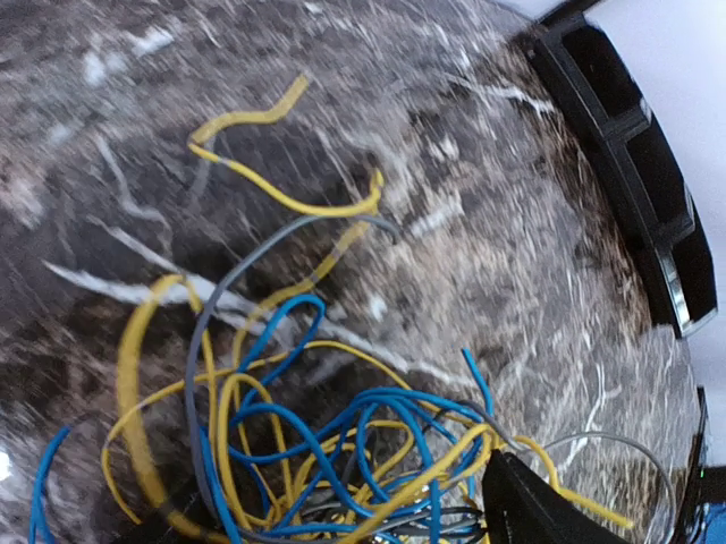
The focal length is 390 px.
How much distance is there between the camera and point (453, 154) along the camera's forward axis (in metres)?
0.203

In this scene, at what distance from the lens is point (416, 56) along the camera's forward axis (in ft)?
0.711

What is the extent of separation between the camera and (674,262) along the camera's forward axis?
0.315m

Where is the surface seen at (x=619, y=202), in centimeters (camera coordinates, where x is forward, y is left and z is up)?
(33.3, -27.5, 7.4)

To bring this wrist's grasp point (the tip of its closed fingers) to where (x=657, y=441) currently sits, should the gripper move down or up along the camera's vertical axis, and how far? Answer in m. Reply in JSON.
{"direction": "down", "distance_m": 0.124}

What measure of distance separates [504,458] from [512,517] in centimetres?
1.7

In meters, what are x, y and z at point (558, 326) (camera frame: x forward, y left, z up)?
(0.219, -0.128, -0.033)

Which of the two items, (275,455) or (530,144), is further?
(530,144)

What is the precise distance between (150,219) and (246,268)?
0.116 ft

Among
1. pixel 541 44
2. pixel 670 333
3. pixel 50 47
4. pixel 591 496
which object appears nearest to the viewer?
pixel 50 47

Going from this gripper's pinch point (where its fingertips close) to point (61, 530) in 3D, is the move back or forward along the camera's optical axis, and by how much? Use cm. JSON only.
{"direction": "back", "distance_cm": 2.3}

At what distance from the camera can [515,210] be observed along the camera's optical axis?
8.80 inches

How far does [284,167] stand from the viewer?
0.464 feet

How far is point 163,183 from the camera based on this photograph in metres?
0.115

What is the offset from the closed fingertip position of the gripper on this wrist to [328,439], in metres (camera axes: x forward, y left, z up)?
(0.028, 0.011, -0.001)

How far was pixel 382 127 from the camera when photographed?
0.583 feet

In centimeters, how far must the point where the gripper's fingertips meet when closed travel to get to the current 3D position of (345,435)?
2.9

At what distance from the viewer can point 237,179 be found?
13.0cm

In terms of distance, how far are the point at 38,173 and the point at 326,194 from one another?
0.105 metres

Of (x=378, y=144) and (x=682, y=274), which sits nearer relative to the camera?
(x=378, y=144)

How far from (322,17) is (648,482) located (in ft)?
1.547

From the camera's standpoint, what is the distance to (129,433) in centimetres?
9.0

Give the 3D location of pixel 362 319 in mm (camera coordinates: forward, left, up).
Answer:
(142, -3, -17)

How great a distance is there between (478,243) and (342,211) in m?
0.081

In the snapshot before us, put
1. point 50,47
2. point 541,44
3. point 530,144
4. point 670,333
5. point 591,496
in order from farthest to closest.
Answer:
point 670,333 > point 541,44 > point 530,144 > point 591,496 > point 50,47

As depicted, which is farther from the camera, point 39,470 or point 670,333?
point 670,333

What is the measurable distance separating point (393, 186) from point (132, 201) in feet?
0.356
